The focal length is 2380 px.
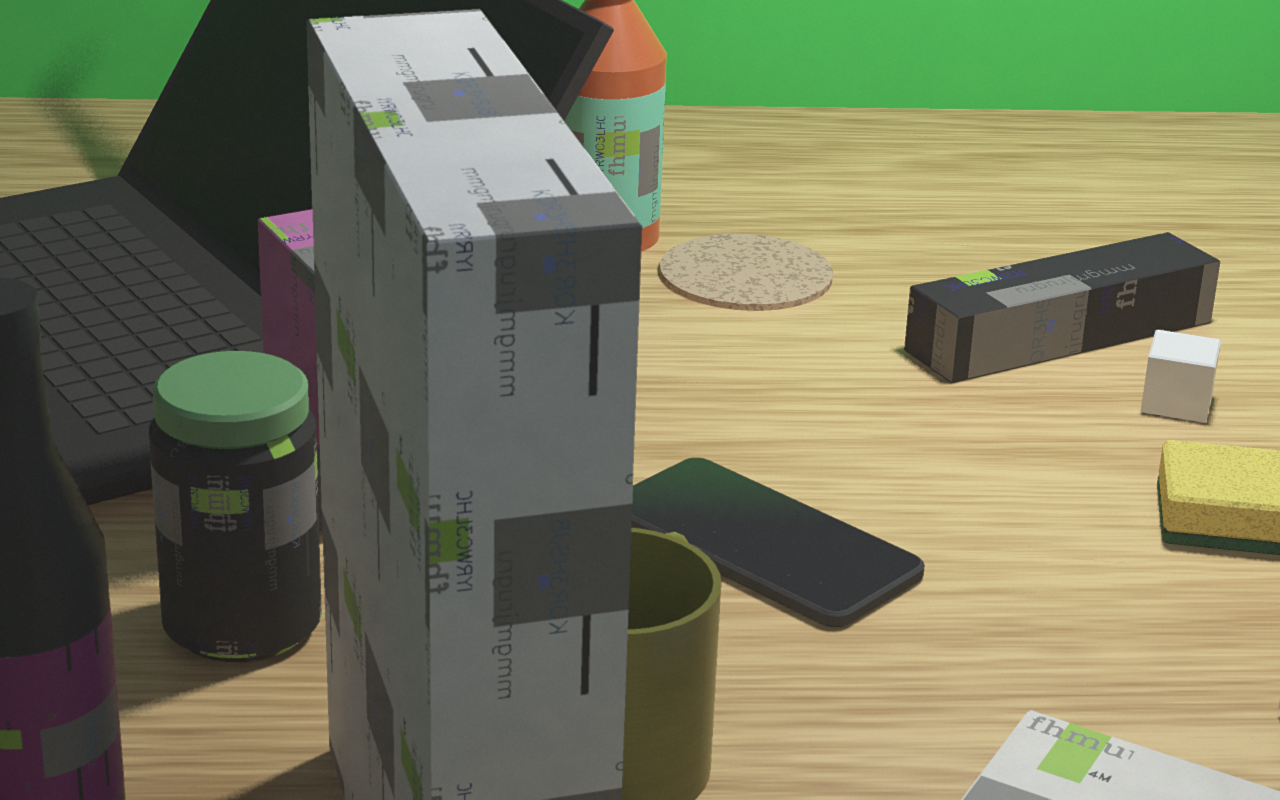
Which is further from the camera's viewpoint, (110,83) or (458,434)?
(110,83)

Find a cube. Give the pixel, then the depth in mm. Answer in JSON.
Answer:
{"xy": [1180, 376], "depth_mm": 1204}

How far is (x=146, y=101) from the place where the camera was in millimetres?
1576

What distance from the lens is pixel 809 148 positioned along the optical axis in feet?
5.052

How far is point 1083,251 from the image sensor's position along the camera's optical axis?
130.6cm

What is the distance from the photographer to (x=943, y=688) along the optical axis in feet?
3.245

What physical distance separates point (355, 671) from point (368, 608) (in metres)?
0.052

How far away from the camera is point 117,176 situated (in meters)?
1.426

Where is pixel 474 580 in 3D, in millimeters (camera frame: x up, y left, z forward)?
(-52, 48, 689)

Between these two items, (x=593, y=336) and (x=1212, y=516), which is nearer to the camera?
(x=593, y=336)

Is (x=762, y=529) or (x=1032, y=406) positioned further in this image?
(x=1032, y=406)

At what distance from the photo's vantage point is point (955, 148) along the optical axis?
60.98 inches

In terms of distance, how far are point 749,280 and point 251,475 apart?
46.2cm

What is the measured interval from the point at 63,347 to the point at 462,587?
0.586 m

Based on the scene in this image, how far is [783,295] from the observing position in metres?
1.325

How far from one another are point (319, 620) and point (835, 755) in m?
0.227

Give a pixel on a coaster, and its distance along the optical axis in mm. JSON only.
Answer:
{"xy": [746, 272], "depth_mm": 1351}

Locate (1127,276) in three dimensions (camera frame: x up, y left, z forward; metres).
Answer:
(0.066, -0.261, 1.277)

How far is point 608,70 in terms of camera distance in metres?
1.323
